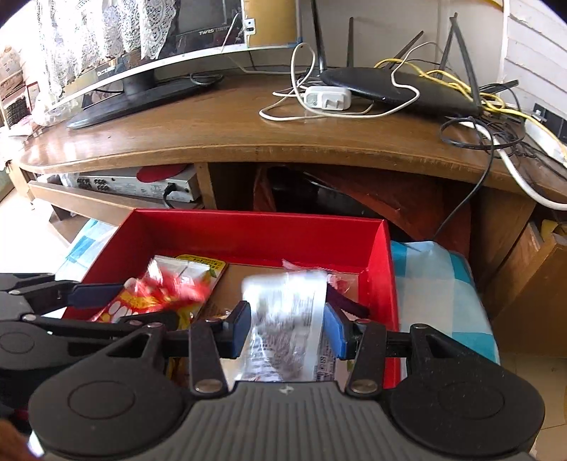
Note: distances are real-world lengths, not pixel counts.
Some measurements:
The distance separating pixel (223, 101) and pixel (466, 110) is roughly 0.349 meters.
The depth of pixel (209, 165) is 0.288 meters.
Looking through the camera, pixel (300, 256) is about 0.278 meters away.
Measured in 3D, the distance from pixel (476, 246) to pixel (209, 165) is 0.414 meters.
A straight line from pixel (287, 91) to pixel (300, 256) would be 0.262 meters long.
